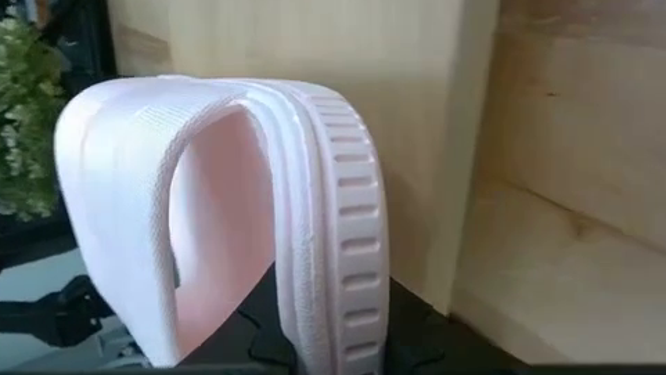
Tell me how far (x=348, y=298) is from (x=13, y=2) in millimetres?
1811

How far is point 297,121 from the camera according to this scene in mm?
82

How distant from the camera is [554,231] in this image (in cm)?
14.0

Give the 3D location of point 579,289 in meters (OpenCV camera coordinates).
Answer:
(0.071, 0.030, 0.138)

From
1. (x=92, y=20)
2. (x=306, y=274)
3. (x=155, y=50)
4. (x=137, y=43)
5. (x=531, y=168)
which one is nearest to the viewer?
(x=306, y=274)

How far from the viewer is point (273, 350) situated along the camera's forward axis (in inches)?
2.38

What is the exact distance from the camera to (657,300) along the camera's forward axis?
0.402 feet

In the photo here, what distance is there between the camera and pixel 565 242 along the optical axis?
0.454 feet

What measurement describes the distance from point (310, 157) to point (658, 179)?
0.091m

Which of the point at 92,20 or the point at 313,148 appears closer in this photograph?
the point at 313,148

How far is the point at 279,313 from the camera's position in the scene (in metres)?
0.071

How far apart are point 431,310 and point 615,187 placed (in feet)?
0.253

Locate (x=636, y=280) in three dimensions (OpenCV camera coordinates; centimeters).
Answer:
(7.9, 2.4, 12.5)

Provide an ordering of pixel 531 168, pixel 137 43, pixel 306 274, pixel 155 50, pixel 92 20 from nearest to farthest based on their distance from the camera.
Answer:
pixel 306 274, pixel 531 168, pixel 155 50, pixel 137 43, pixel 92 20

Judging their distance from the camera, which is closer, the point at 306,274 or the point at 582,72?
the point at 306,274

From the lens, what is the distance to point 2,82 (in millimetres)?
359

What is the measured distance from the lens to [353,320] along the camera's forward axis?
0.073 meters

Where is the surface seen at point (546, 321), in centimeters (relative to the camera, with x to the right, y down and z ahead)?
(6.7, 4.3, 14.9)

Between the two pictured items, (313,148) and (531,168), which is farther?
(531,168)

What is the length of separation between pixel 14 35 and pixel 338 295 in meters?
0.432

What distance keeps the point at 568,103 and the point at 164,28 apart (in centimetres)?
35.1

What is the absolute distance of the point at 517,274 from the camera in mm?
153

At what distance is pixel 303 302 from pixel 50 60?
0.447 m
